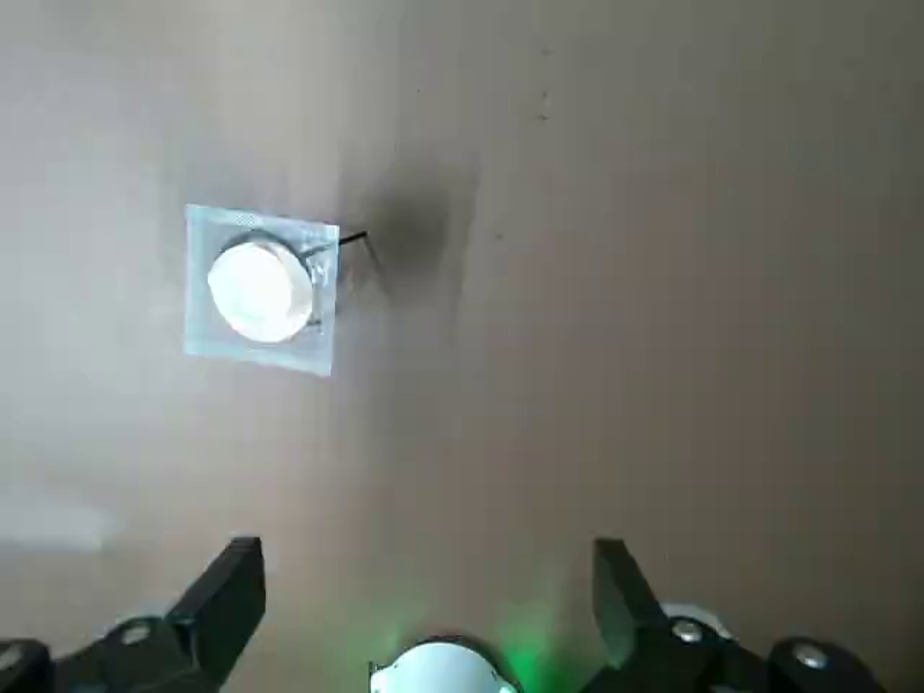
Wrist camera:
- width check, the crucible vs 0.066m: is it wider
(yes/no)
- yes
- What's the distance from my viewpoint to the crucible? Tell me briefly.
- Roughly 0.448m from the viewpoint.
